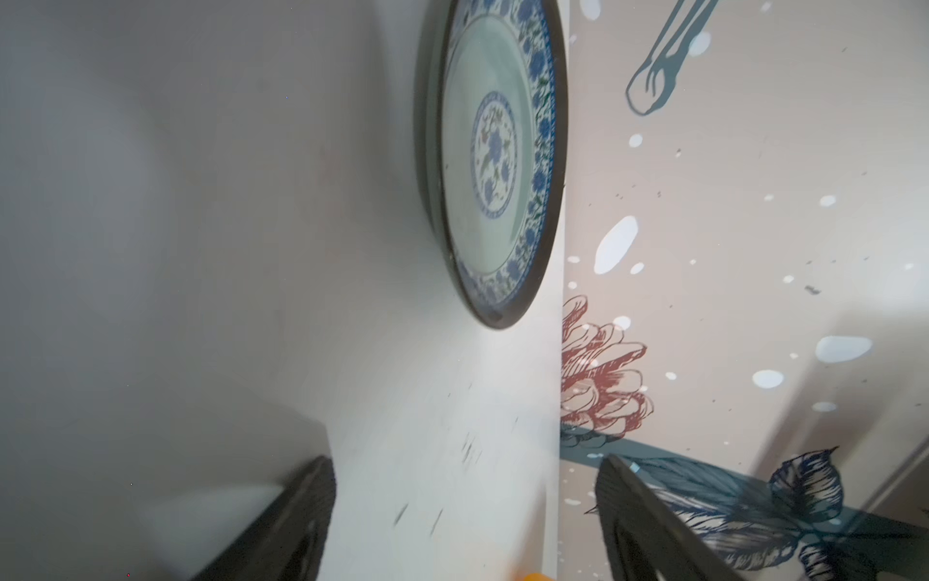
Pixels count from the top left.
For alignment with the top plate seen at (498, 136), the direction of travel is right.
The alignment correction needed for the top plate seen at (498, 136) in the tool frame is 18 mm to the right and 76 mm up.
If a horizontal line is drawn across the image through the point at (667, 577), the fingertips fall above it.
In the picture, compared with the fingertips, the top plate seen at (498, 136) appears higher.
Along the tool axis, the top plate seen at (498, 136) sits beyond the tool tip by 111 mm.
